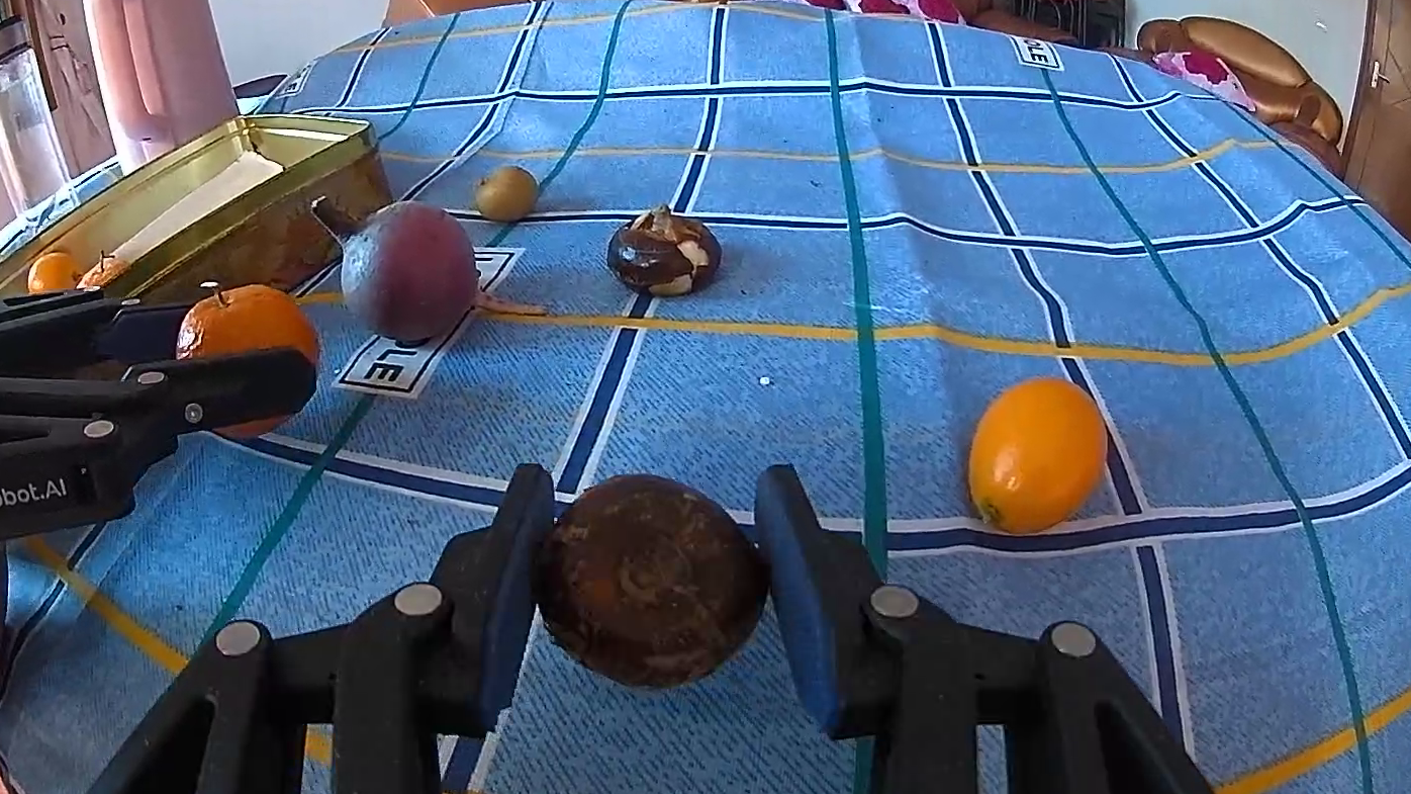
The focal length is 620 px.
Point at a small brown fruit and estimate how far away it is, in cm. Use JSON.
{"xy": [504, 192], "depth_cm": 27.3}
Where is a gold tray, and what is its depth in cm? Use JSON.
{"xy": [269, 239], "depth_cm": 23.6}
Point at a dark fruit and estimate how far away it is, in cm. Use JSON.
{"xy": [651, 586], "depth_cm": 9.3}
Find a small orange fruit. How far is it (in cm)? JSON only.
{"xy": [1038, 448], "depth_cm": 12.0}
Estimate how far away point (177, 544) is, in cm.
13.7
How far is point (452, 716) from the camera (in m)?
0.06
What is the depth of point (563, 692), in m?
0.11
